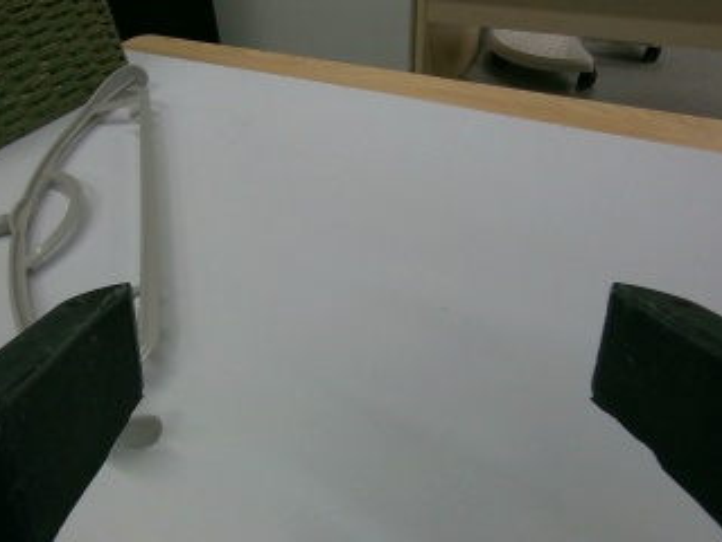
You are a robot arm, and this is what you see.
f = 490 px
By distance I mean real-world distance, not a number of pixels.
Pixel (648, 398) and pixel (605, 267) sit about 219 mm from each other.
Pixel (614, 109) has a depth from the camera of 446 mm.
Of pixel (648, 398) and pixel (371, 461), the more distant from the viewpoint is pixel (371, 461).
